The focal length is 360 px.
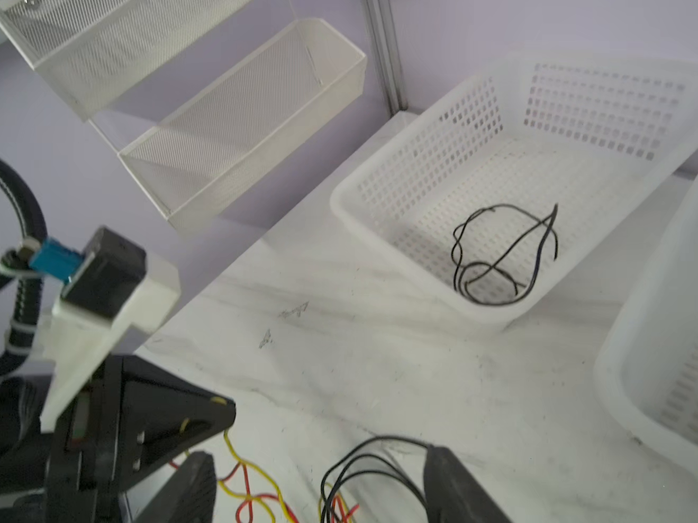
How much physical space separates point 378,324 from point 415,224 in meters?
0.153

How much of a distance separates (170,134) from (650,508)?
608 mm

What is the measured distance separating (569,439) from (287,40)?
565 millimetres

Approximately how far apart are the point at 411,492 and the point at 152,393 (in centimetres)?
25.0

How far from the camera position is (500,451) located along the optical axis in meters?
0.334

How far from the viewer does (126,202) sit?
19.35 inches

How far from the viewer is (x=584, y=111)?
48.4cm

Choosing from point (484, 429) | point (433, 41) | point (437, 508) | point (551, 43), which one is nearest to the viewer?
point (437, 508)

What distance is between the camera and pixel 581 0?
1.427 ft

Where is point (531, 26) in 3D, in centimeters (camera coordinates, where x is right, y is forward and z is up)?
(23.3, 49.0, 28.7)

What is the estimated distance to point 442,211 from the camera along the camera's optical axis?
0.518 m

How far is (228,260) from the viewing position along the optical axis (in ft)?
2.117

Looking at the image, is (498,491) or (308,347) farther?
(308,347)

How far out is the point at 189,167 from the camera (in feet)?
1.646

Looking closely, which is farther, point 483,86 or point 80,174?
point 483,86

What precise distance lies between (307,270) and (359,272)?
0.084 m

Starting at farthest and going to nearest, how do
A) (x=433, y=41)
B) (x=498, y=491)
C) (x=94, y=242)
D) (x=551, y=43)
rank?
(x=433, y=41) → (x=551, y=43) → (x=498, y=491) → (x=94, y=242)

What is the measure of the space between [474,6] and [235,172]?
40.7 cm

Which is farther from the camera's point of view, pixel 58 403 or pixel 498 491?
pixel 498 491

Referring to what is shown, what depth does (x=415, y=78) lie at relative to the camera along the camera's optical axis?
0.693m

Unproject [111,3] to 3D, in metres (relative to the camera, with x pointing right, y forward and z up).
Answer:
(-0.271, 0.382, 0.275)

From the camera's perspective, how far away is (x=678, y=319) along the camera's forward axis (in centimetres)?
33.5

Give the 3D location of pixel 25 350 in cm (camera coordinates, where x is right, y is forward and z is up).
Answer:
(-16.1, 16.2, -4.1)
